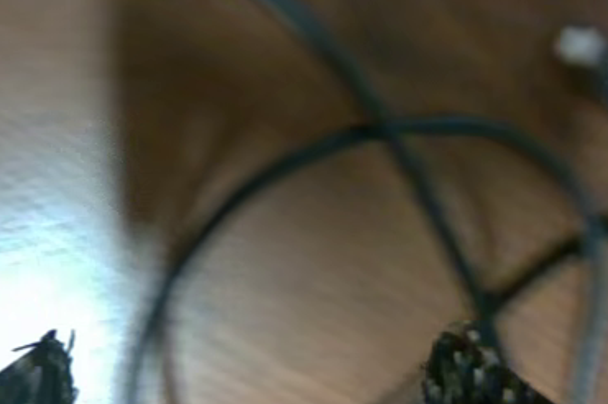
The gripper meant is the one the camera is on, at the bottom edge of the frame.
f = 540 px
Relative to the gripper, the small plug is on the right.
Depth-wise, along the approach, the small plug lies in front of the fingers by 0.067 m.
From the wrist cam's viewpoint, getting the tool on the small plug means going up.
